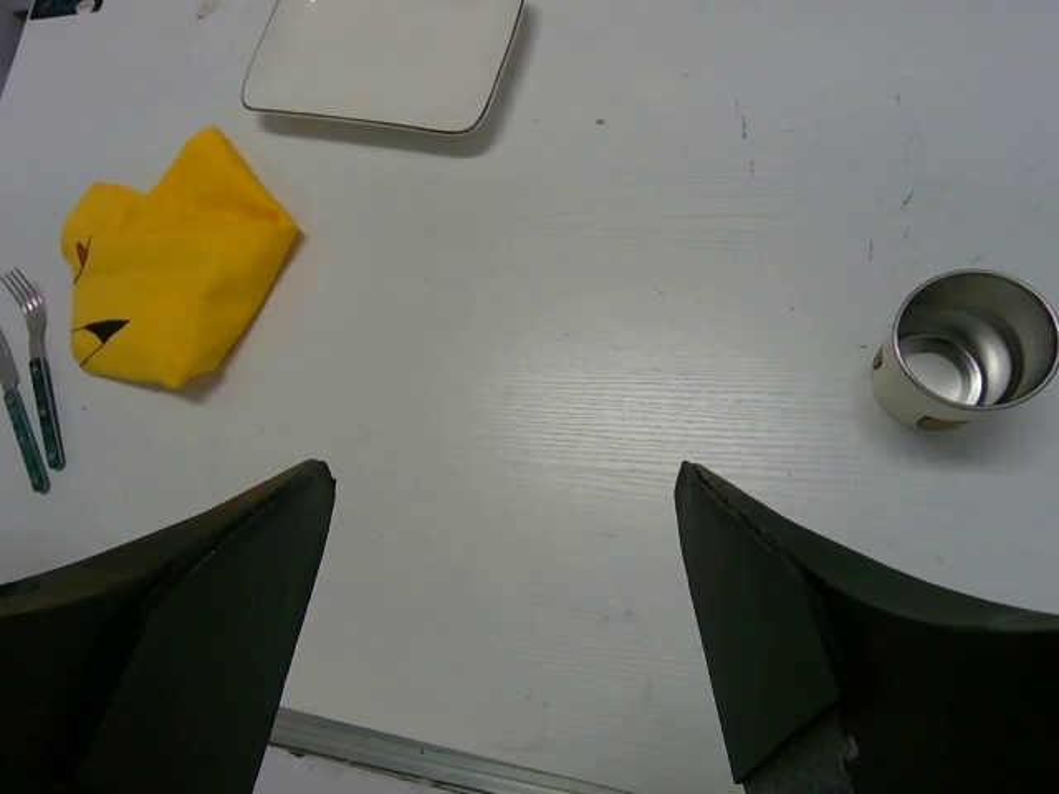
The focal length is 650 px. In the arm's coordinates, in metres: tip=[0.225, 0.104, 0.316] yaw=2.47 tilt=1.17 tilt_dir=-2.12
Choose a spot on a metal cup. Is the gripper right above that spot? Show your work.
Metal cup: pixel (965, 353)
Going straight down, the gripper lands at: (648, 549)
Offset right in the image ≈ 0.203 m
Offset up in the image ≈ 0.116 m
Image right, in the arm's axes = (cos(yaw), sin(yaw)) = (cos(2.47), sin(2.47)) = (-0.783, 0.622)
Image up, in the arm's axes = (-sin(yaw), cos(yaw)) = (-0.622, -0.783)
Move = offset right × image right + offset up × image up = 0.203 × (-0.783, 0.622) + 0.116 × (-0.622, -0.783) = (-0.231, 0.035) m
Target = tip + move = (0.225, 0.104) + (-0.231, 0.035) = (-0.006, 0.139) m
Distance to move = √((-0.231)² + 0.035²) = 0.234 m
Lined up (within 0.02 m)? 0.234 ≥ 0.02, so no
